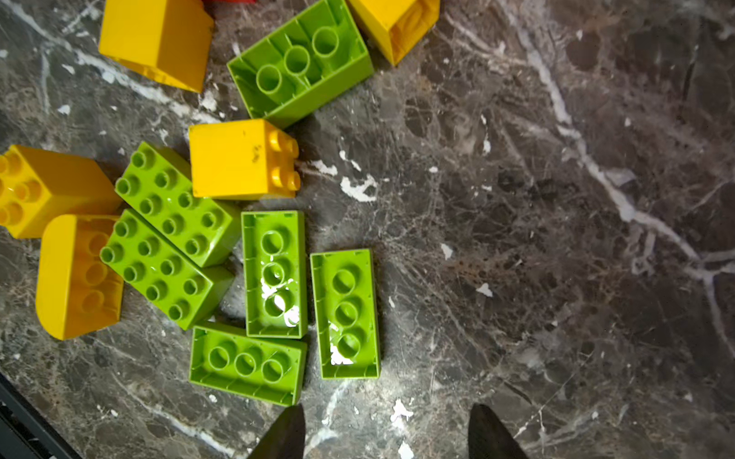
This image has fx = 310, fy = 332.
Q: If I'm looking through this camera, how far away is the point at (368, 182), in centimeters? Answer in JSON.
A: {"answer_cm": 17.1}
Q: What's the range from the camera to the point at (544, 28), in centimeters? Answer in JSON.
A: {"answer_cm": 15.1}
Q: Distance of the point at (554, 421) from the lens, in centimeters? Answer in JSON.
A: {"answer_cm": 15.4}
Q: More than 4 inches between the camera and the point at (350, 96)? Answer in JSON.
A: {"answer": true}
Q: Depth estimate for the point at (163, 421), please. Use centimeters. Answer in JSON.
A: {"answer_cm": 19.8}
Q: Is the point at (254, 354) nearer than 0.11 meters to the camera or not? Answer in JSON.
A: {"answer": false}
